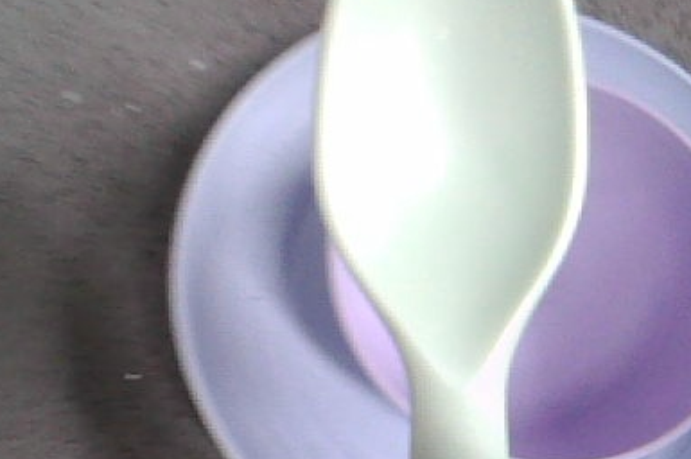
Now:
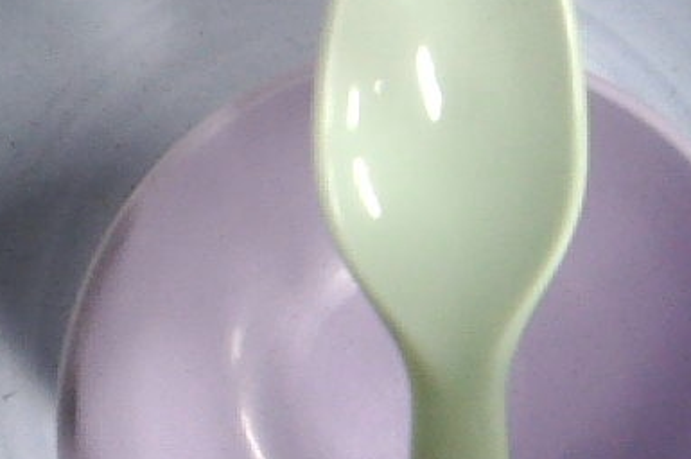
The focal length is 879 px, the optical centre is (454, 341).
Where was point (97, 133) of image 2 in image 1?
hidden
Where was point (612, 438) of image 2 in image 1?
[638, 337]
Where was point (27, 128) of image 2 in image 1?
[288, 147]
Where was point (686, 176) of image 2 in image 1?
[669, 151]
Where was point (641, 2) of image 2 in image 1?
[638, 96]
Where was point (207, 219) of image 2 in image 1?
hidden
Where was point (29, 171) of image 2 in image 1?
[286, 171]
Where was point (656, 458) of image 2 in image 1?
[666, 335]
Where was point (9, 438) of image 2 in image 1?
[262, 320]
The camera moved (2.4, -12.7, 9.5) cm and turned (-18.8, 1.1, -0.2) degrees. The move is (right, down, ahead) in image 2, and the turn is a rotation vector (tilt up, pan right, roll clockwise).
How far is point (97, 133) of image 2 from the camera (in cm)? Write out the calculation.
Same point in image 1: hidden, so can't triangulate
Depth ~ 19.5 cm
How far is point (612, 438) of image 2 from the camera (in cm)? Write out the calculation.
Same point in image 1: (638, 337)
Lens distortion: small
Corrected for the turn = (638, 337) rotated by (18.8, -1.1, 0.2) degrees = (631, 39)
Parallax in y = 39 - 438 = -399 px
Pixels from centre = 39 - 341 = -302 px
Depth = (focal length * move down - pixels from centre * move ahead) / parallax = (879 * (-12.7) - (-302) * 9.5) / (-399) = (-11163.3 - (-2869)) / (-399) = -8294.3 / (-399) = 20.8 cm
